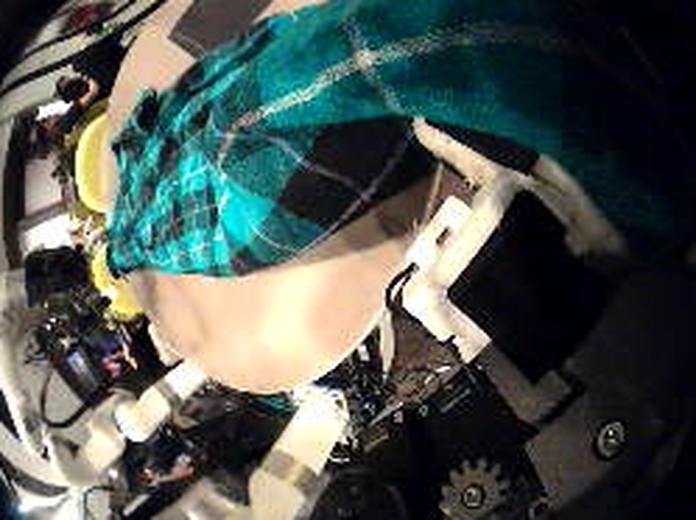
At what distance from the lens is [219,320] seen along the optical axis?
0.281 m

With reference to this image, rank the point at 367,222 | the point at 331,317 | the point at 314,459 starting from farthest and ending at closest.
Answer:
the point at 314,459 > the point at 331,317 > the point at 367,222

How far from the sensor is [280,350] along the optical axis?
24.8cm

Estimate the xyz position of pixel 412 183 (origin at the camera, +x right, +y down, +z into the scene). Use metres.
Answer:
(0.045, -0.054, 0.142)

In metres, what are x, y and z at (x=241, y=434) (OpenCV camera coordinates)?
(-0.260, 0.434, 0.379)

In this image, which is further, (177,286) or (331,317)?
(177,286)

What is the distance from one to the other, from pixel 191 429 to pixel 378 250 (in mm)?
715

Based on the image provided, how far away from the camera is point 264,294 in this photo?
0.226 meters

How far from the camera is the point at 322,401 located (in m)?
0.330

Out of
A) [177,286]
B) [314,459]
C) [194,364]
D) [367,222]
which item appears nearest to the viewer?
[367,222]

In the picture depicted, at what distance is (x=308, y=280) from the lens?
19.8 cm

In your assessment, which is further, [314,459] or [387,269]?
[314,459]

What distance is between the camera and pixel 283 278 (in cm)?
20.8

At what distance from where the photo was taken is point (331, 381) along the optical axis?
0.350 metres

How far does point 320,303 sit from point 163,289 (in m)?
0.373

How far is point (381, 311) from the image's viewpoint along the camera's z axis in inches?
7.14

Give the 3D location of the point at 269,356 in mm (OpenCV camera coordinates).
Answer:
(-108, 133, 261)

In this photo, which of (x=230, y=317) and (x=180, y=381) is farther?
(x=180, y=381)

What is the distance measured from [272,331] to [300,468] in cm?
23.3

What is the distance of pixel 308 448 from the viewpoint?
25.8cm

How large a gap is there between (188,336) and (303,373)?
0.297m

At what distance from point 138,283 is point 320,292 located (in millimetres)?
565

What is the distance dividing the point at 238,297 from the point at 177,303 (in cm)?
20.7
